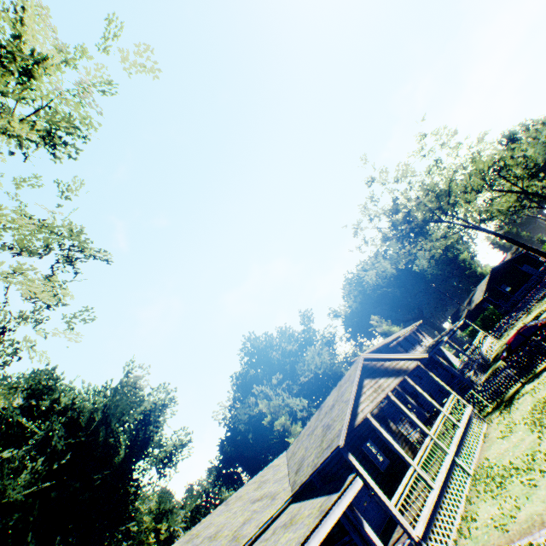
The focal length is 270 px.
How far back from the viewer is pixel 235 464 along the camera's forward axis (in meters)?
45.8

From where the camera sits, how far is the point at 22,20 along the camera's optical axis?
696cm

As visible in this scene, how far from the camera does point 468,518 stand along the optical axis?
32.5 feet

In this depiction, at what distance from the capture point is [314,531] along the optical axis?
320 inches

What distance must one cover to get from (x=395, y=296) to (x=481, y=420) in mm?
64500

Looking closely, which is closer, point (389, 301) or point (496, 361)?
point (496, 361)

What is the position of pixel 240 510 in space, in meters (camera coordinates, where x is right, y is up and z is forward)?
(-1.64, -11.85, 13.62)

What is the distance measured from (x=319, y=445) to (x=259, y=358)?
44183mm

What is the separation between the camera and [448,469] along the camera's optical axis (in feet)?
39.4

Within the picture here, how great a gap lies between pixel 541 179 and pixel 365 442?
99.1 metres

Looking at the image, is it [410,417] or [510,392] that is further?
[510,392]

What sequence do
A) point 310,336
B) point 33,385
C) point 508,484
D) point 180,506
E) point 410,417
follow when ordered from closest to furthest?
point 508,484 < point 410,417 < point 33,385 < point 310,336 < point 180,506

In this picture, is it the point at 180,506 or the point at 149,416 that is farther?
the point at 180,506

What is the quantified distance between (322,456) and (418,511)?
12.2ft

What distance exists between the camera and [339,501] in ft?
29.8

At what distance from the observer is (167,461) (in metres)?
36.4

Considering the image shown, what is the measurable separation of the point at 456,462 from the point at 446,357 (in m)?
28.0

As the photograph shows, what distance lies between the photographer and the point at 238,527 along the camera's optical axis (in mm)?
11797

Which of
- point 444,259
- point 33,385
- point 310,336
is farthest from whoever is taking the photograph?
point 444,259

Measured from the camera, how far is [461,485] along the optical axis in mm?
12211

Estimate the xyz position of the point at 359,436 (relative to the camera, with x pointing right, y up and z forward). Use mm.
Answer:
(5600, -10566, 17656)

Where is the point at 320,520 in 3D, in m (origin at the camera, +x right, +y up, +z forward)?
(1.45, -7.58, 8.35)

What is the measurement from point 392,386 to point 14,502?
35.5 meters
